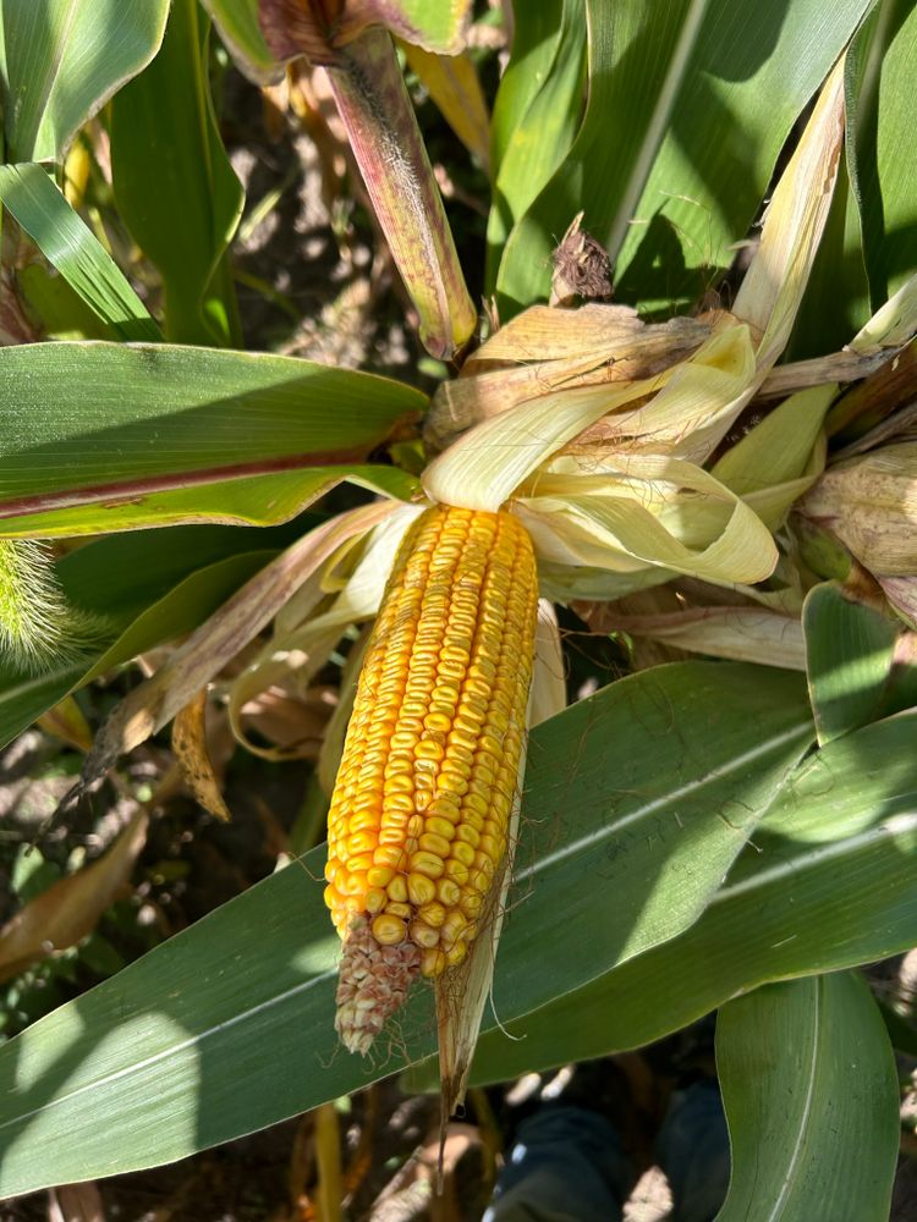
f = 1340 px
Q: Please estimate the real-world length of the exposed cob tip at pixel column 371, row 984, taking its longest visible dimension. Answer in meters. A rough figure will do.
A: Approximately 0.04 m.
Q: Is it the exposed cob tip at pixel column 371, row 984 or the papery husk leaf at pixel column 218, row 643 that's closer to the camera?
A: The exposed cob tip.
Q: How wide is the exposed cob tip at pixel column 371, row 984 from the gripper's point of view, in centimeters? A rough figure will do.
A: Approximately 2 cm.
